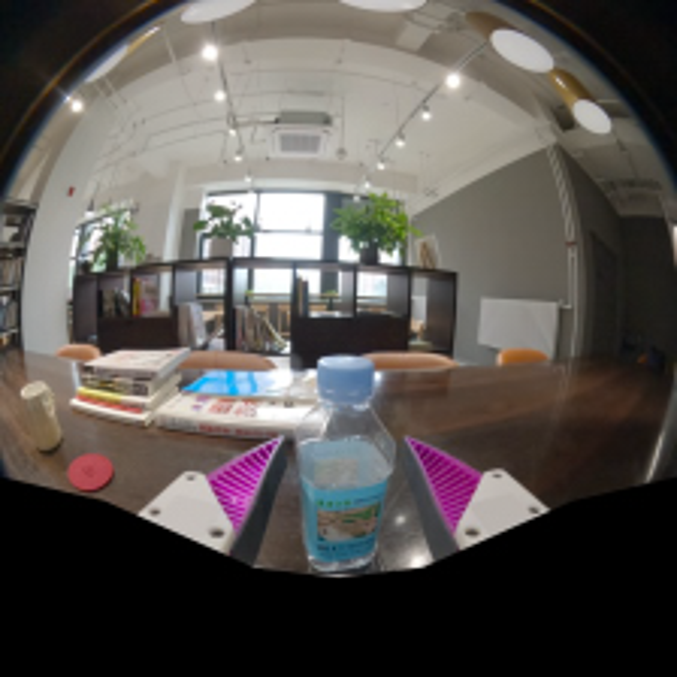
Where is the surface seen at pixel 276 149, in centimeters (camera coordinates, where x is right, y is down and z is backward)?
(-90.7, -271.8, -302.1)

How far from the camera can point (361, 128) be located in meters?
3.65

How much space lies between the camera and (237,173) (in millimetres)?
4988

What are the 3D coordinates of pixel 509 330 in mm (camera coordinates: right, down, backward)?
(2282, -92, -3023)

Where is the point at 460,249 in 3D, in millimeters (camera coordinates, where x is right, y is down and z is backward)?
(2146, -1561, -4138)

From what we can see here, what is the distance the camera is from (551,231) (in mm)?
2115

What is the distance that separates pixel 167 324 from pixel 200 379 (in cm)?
119.7

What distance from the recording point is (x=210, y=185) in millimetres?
5064

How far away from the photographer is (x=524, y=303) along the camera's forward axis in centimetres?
271.1

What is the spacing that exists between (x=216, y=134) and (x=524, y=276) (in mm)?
5756

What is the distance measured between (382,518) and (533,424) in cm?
36.4

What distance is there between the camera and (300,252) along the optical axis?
5.96m

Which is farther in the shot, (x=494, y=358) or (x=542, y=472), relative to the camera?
(x=494, y=358)

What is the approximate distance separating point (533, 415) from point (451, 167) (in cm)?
530.5

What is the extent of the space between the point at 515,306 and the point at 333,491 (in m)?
3.63

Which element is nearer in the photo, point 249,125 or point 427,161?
point 249,125

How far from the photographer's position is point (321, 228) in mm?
5954

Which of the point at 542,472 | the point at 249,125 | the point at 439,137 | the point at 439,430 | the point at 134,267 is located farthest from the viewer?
the point at 439,137

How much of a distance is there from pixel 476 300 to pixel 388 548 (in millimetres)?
4321

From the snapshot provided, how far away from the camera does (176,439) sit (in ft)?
1.05

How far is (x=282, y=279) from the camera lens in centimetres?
575.3

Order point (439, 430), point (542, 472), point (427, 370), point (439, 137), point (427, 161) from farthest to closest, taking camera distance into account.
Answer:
point (427, 161), point (439, 137), point (427, 370), point (439, 430), point (542, 472)
